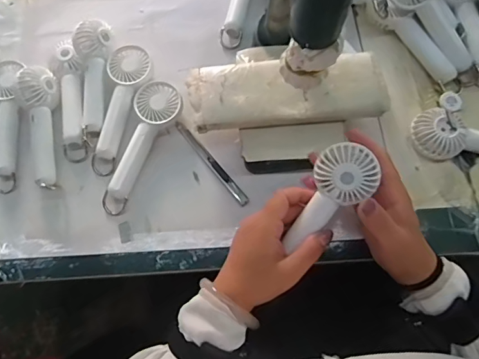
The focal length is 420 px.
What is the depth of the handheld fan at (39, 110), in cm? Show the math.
Edges: (38, 65), (38, 185)
Real size across the line of sight ≈ 14.3 cm
Apparent size = 185 - 65 = 120 px
Depth = focal length * real size / apparent size = 420 * 14.3 / 120 = 50.0 cm
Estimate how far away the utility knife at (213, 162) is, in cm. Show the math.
Edges: (177, 121), (247, 205)
Real size across the line of sight ≈ 12.9 cm
Apparent size = sqrt((247 - 177)^2 + (205 - 121)^2) = 109 px
Depth = focal length * real size / apparent size = 420 * 12.9 / 109 = 49.7 cm
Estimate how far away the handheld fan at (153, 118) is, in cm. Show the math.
Edges: (173, 86), (104, 208)
Real size across the line of sight ≈ 16.7 cm
Apparent size = sqrt((173 - 104)^2 + (208 - 86)^2) = 140 px
Depth = focal length * real size / apparent size = 420 * 16.7 / 140 = 50.1 cm
